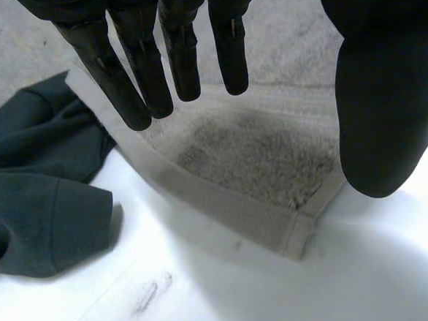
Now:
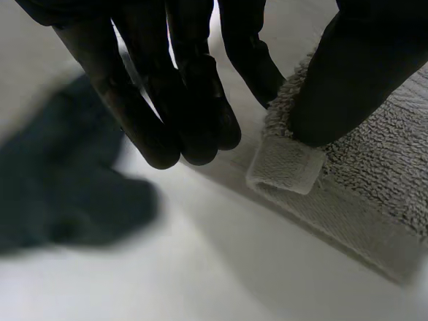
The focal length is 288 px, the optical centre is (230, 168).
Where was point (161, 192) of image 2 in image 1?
[126, 215]
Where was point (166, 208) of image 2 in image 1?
[127, 236]
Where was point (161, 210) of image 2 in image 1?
[120, 238]
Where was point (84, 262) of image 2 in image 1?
[10, 300]
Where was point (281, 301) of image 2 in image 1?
out of view
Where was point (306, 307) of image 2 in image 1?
out of view
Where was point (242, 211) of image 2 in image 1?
[221, 245]
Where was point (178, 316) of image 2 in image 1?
out of view
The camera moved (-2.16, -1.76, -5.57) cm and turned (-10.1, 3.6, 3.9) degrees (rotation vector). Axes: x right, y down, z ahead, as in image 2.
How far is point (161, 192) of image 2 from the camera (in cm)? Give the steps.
Match in image 1: (126, 215)
Lens distortion: small
Without the rotation = (126, 215) rotated by (10.1, -3.6, -3.9) degrees = (109, 172)
Shift in x = 109 - 161 = -52 px
Pixels from centre = 109 - 230 = -121 px
Depth = (focal length · move right - pixels from centre · move ahead) / shift = (288 · (-2.16) - (-121) · (-5.57)) / (-52) = (-622.08 - 673.97) / (-52) = -1296.05 / (-52) = 24.9 cm
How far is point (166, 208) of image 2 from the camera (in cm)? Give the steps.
Match in image 1: (127, 236)
Lens distortion: small
Without the rotation = (127, 236) rotated by (10.1, -3.6, -3.9) degrees = (112, 192)
Shift in x = 112 - 166 = -54 px
Pixels from centre = 112 - 230 = -118 px
Depth = (focal length · move right - pixels from centre · move ahead) / shift = (288 · (-2.16) - (-118) · (-5.57)) / (-54) = (-622.08 - 657.26) / (-54) = -1279.34 / (-54) = 23.7 cm
